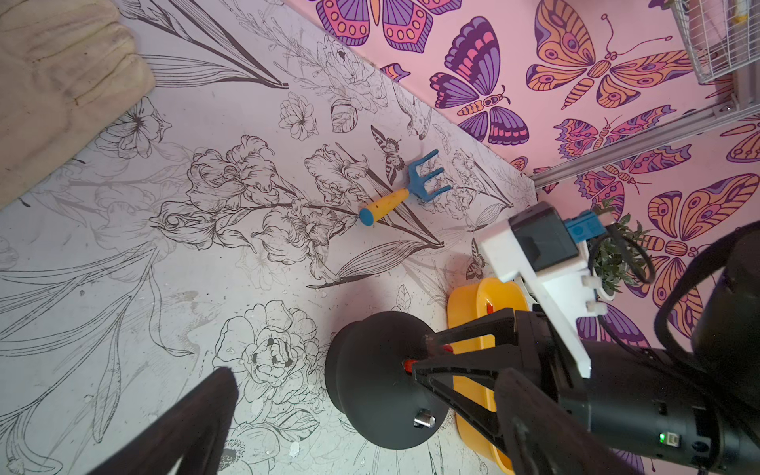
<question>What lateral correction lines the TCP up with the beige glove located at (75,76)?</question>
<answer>9 inches to the left</answer>
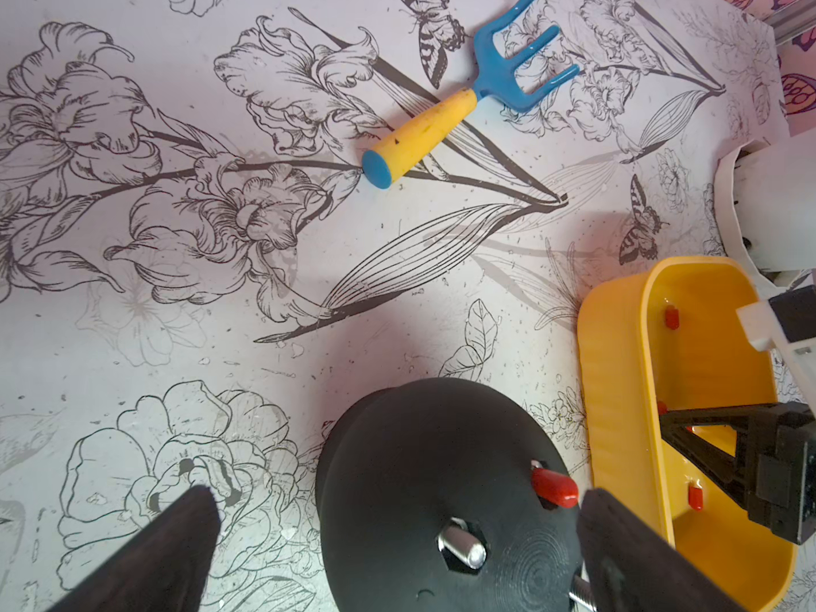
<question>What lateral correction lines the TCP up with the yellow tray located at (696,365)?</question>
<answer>11 inches to the right</answer>
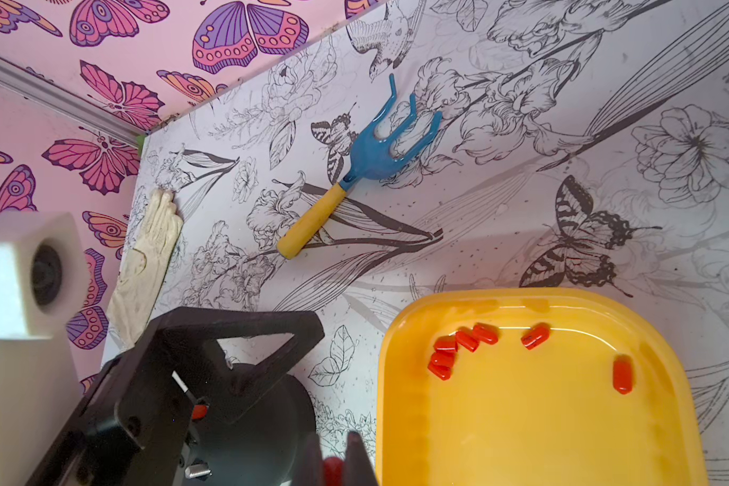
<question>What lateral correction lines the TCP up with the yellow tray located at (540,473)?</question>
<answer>6 inches to the right</answer>
